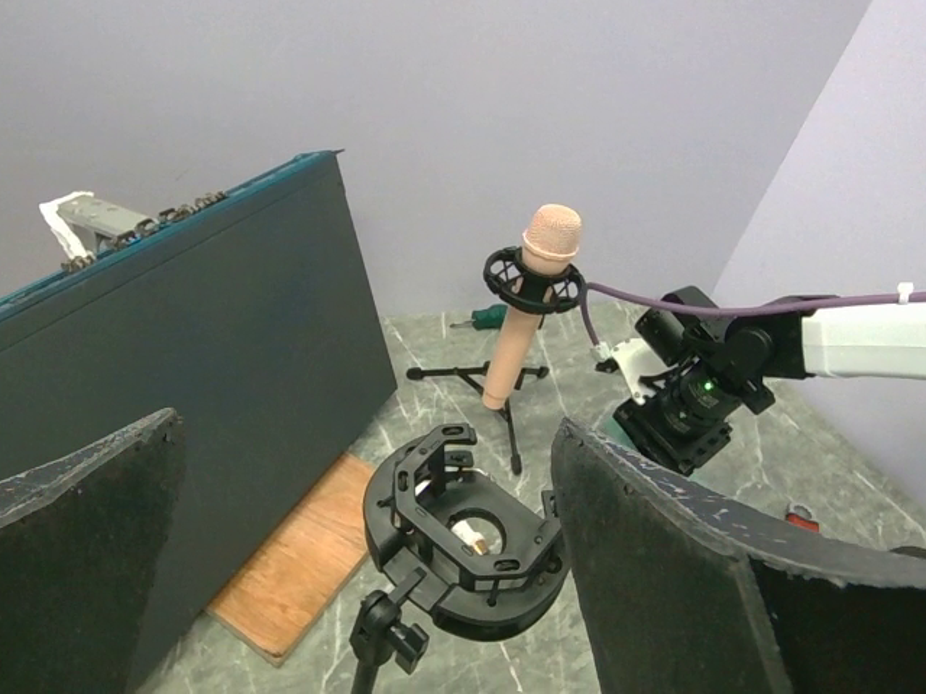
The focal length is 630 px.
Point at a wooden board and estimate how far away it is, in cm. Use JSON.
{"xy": [269, 606], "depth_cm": 54.9}
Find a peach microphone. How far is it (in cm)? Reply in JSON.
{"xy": [550, 237], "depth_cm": 54.0}
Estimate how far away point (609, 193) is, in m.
0.903
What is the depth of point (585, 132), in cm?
82.9
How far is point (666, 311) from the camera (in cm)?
60.1
